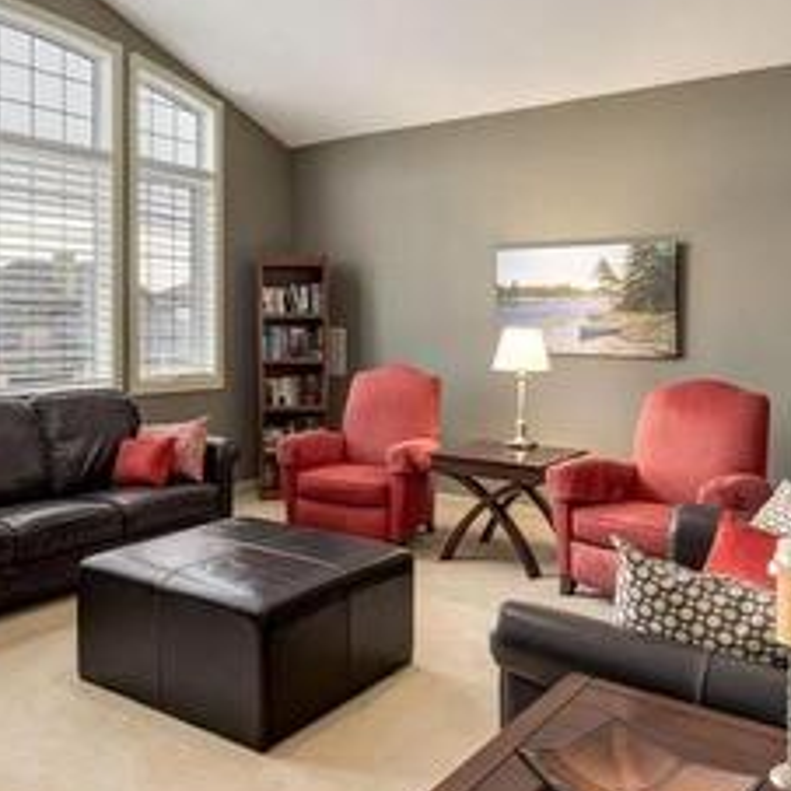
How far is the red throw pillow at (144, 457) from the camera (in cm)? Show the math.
Edges: (115, 460), (176, 460)
Physical span ≈ 32.0 cm
Span in the image = 176 − 115 = 61 px
Focal length ≈ 860 px
Depth = focal length × physical span / span in the image = 860 × 32.0 / 61 = 451.1 cm
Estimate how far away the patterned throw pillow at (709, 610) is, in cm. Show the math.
Edges: (613, 596), (782, 652)
Physical span ≈ 38.3 cm
Span in the image = √((782 − 613)² + (652 − 596)²) = 178 px
Depth = focal length × physical span / span in the image = 860 × 38.3 / 178 = 185.0 cm
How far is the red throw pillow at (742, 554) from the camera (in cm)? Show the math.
Edges: (711, 540), (773, 558)
Physical span ≈ 18.6 cm
Span in the image = √((773 − 711)² + (558 − 540)²) = 65 px
Depth = focal length × physical span / span in the image = 860 × 18.6 / 65 = 246.1 cm
